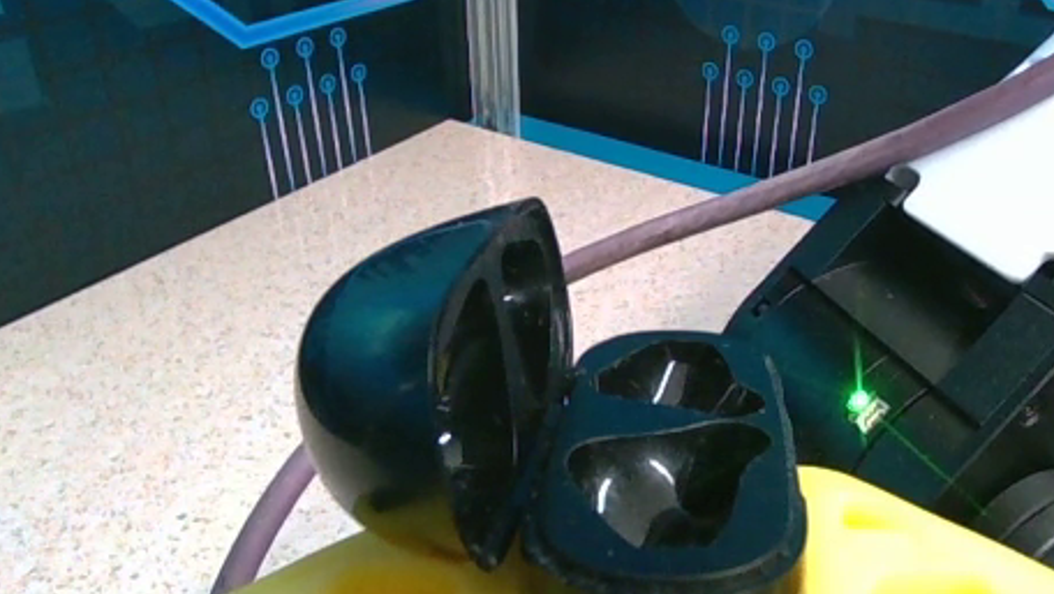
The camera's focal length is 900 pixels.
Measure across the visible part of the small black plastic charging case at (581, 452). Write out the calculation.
Actual size ~ 3.8 cm
Endpoints: (337, 285), (769, 582)
Apparent size = sqrt((769 - 337)**2 + (582 - 285)**2) = 524 px
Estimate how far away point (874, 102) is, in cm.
79.5
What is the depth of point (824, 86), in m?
0.815
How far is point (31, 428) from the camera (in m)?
0.527
